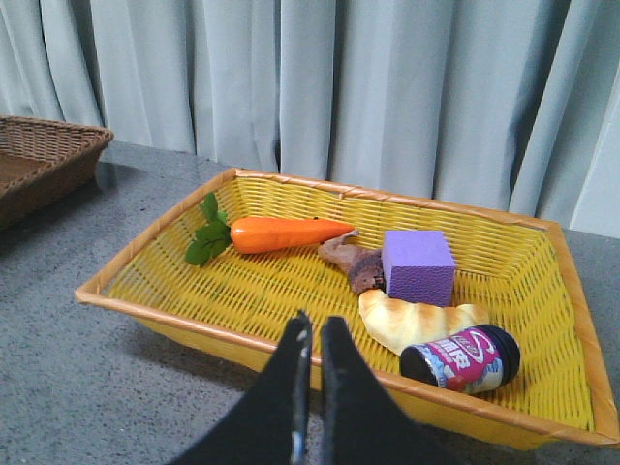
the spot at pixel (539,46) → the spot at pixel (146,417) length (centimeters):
57.4
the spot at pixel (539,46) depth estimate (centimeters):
57.4
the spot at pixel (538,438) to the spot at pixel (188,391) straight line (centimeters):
25.1
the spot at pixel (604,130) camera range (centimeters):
59.4
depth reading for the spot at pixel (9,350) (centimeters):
40.4
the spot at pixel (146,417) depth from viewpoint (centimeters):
35.5
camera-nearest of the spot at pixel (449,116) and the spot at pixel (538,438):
spot at pixel (538,438)
